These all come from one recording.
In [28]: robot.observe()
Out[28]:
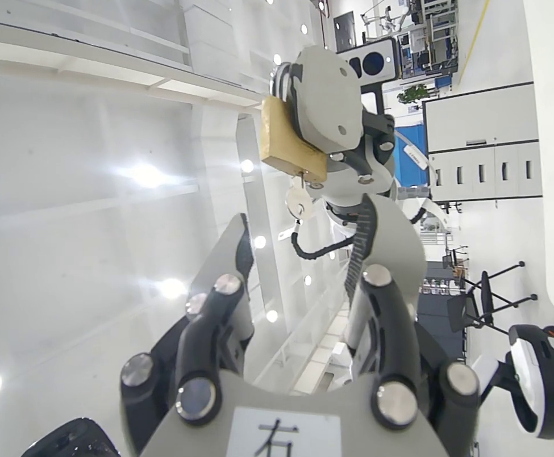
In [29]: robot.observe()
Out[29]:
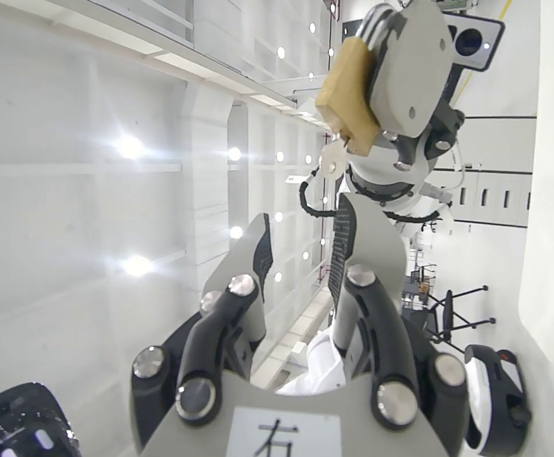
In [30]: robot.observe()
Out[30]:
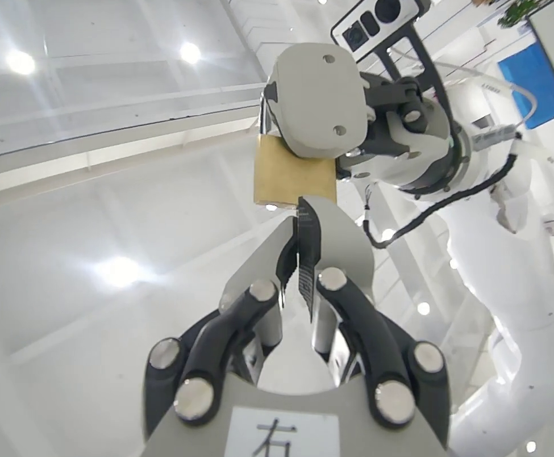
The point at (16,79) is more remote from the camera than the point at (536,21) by 3.7 feet.
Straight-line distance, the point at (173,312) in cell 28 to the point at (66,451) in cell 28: 13.8 feet.
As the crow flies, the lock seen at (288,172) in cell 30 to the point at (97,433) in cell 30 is 9.5 feet.
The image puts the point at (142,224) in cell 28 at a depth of 13.0 feet.
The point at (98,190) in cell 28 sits 11.5 feet from the camera.
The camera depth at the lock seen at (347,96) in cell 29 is 0.4 feet.
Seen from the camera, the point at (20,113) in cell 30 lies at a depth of 7.5 feet.
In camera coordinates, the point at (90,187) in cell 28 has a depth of 11.3 feet.
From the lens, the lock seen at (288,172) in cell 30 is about 0.4 feet away.
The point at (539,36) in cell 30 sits 3.8 feet from the camera.
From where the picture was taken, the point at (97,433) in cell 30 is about 6.9 feet away.
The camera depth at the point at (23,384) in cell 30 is 6.3 feet.
